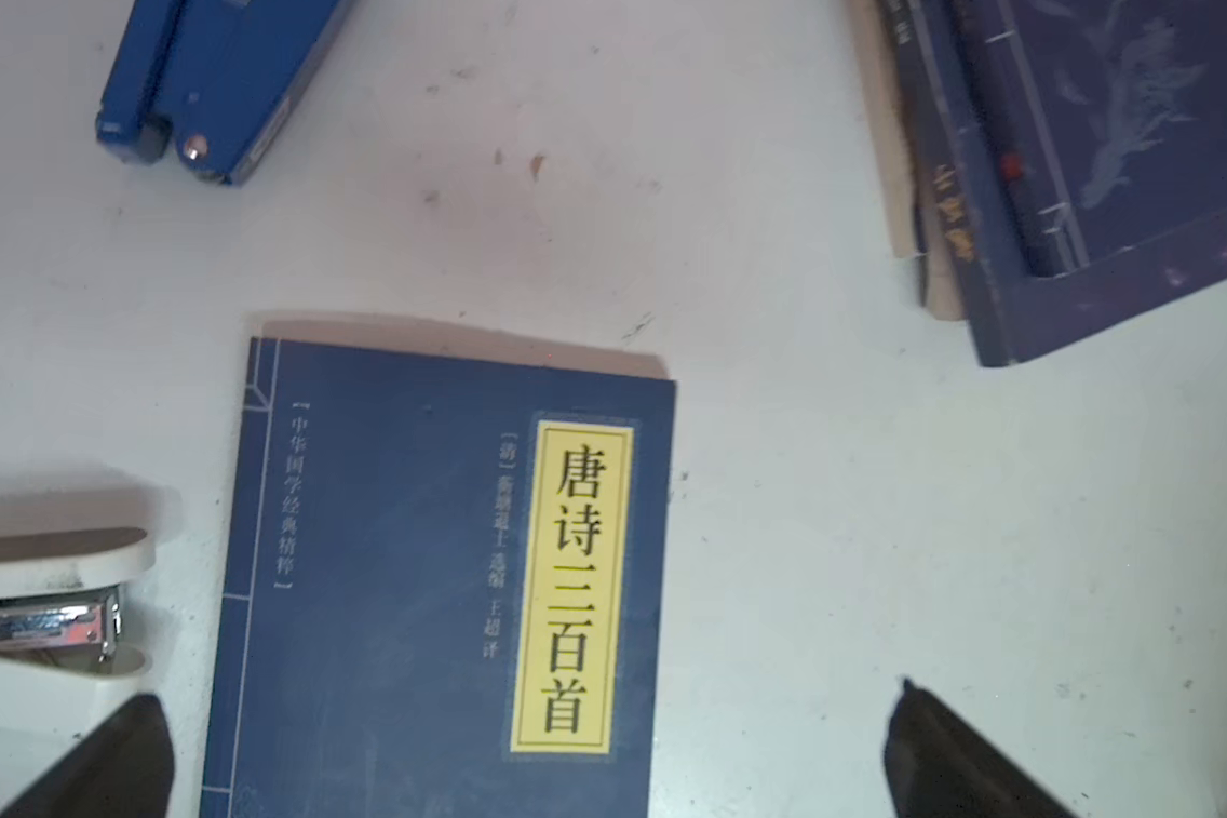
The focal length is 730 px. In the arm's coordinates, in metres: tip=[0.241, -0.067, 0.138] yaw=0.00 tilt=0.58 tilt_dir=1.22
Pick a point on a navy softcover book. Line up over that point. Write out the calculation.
Navy softcover book: at (442, 582)
Where the gripper would land: (431, 537)
Gap right in the picture: about 0.004 m
Gap up in the picture: about -0.013 m
Picture right, in the arm's axes = (cos(yaw), sin(yaw)) = (cos(0.00), sin(0.00)) = (1.000, 0.000)
Picture up, in the arm's axes = (-sin(yaw), cos(yaw)) = (0.000, 1.000)
Move = gap right * picture right + gap up * picture up = 0.004 * (1.000, 0.000) + (-0.013) * (0.000, 1.000) = (0.004, -0.013) m
New position = tip + move = (0.241, -0.067) + (0.004, -0.013) = (0.245, -0.080) m
Length of the move = sqrt(0.004^2 + (-0.013)^2) = 0.014 m
Lined up to begin with (within 0.02 m)? 0.014 < 0.02, so yes
